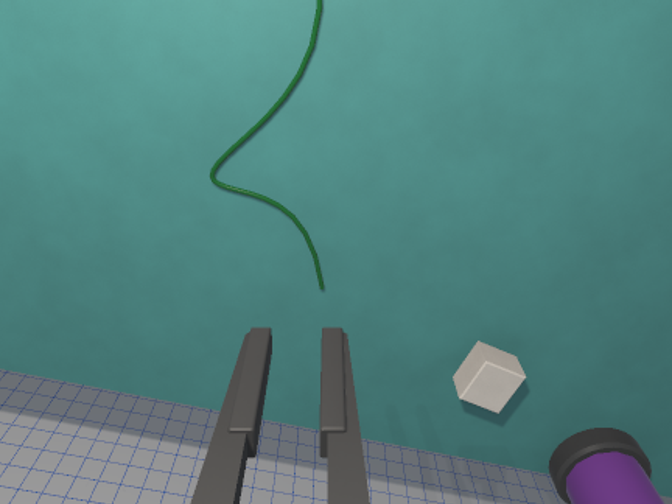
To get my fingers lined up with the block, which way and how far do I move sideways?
5.6 in to the right

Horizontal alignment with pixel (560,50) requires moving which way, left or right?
right

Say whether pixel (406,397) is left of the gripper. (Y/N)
N

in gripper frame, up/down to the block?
8.1 in down

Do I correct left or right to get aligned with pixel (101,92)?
left

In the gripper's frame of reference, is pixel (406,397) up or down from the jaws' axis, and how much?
10.0 in down

